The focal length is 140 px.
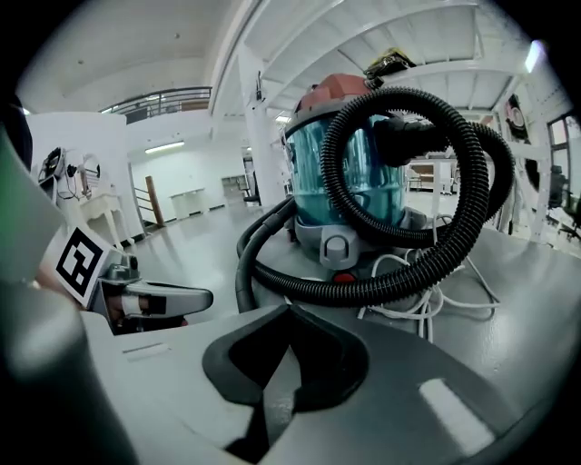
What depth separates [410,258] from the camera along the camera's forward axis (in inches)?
10.04

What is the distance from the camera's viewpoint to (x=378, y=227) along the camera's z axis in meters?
0.208

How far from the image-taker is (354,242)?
217mm

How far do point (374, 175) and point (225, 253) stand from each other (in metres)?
0.541

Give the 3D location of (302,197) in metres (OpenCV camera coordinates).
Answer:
(0.030, -0.089, 0.310)

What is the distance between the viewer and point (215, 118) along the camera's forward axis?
2.773 m

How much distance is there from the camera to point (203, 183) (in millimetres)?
3908

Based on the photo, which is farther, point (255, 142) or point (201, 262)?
point (255, 142)

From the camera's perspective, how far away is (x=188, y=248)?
689 millimetres

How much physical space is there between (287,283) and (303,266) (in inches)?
4.32

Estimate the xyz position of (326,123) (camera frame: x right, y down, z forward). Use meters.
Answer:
(0.065, -0.199, 0.199)

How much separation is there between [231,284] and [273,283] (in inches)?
5.40

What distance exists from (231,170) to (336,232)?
5.278 meters

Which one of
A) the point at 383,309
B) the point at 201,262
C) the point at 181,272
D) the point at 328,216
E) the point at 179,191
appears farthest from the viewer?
the point at 179,191

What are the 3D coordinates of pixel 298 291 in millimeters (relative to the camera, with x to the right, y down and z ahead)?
(14, 94, 218)

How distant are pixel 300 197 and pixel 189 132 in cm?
514.9

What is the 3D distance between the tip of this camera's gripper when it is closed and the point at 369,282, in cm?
12.7

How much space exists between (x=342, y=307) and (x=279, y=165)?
1.643 metres

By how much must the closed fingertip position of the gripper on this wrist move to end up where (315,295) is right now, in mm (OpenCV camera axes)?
(46, 39, 92)

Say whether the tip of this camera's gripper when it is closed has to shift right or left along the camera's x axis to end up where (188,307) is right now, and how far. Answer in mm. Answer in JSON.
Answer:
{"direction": "left", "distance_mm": 102}

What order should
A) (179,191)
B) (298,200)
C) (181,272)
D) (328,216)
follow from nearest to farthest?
(328,216)
(298,200)
(181,272)
(179,191)

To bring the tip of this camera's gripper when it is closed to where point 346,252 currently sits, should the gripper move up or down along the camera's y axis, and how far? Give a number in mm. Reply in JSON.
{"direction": "up", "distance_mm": 26}

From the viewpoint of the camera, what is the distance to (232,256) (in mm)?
482

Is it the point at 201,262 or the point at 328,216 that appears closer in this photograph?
the point at 328,216

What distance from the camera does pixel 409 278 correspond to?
5.10 inches

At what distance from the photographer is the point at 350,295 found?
169 millimetres

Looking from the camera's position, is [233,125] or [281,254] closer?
[281,254]
